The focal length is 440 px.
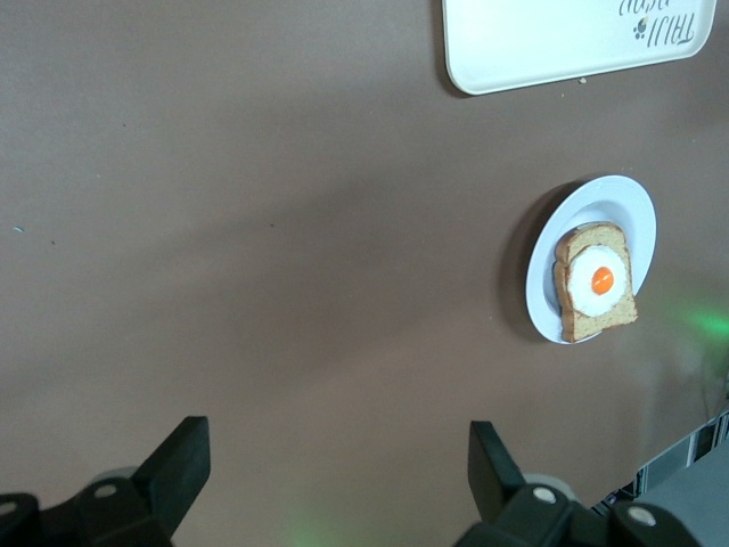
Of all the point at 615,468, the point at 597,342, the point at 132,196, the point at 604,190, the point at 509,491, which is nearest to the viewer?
the point at 509,491

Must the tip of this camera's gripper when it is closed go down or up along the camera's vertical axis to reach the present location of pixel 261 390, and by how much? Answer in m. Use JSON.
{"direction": "down", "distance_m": 0.053}

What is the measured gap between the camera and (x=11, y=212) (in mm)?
322

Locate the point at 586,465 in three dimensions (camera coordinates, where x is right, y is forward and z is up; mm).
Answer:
(378, 759, -324)

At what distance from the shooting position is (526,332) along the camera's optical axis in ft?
1.94

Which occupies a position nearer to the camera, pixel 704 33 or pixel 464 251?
pixel 464 251

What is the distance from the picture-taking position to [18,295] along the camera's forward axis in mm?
340

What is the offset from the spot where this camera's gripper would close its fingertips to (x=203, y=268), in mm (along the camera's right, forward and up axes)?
(-136, 227, 71)

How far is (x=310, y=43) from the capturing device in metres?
0.37

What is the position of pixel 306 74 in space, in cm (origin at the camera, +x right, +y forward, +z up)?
(-5.2, 37.5, 17.4)

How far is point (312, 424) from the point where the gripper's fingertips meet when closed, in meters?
0.35

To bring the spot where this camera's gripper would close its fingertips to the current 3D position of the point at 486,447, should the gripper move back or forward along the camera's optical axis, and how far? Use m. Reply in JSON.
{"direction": "back", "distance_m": 0.034}

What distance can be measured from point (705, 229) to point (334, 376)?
2.054 feet

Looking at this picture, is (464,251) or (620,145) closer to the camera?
(464,251)

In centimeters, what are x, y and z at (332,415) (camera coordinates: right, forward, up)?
(-4.1, 50.0, -15.5)

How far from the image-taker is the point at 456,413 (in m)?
0.58

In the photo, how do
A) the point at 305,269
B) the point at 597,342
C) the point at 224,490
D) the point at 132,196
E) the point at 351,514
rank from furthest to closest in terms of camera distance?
the point at 597,342 → the point at 351,514 → the point at 224,490 → the point at 305,269 → the point at 132,196

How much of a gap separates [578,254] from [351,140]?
32.1 cm

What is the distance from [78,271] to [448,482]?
1.733 ft

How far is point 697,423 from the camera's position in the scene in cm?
88.5

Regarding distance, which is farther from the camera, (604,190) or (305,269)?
(604,190)

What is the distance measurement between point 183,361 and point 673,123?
0.66 metres

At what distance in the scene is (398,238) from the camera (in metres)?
0.46

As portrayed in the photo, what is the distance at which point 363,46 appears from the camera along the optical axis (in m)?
0.39

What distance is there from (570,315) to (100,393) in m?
0.52

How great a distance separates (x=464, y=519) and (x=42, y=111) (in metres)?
0.71

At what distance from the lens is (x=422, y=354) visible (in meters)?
0.53
